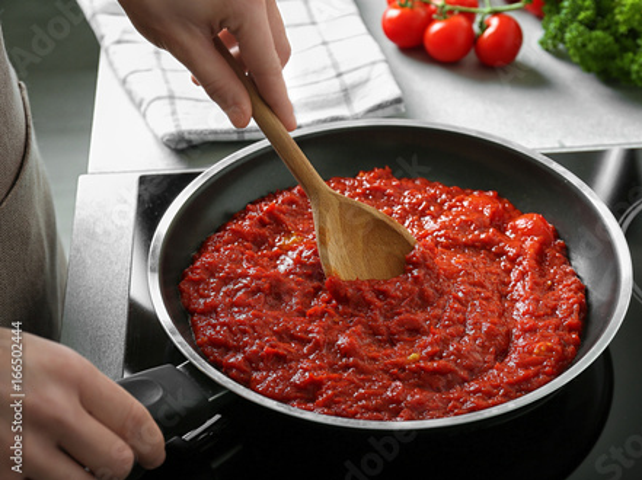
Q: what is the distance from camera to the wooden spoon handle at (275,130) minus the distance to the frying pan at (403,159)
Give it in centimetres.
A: Roughly -10.6 centimetres.
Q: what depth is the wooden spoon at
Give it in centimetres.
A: Roughly 64.3 centimetres.
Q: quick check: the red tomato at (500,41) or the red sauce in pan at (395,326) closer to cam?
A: The red sauce in pan.
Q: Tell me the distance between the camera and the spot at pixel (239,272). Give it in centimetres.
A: Roughly 64.4 centimetres.
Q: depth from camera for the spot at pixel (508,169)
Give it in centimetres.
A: Roughly 70.4 centimetres.
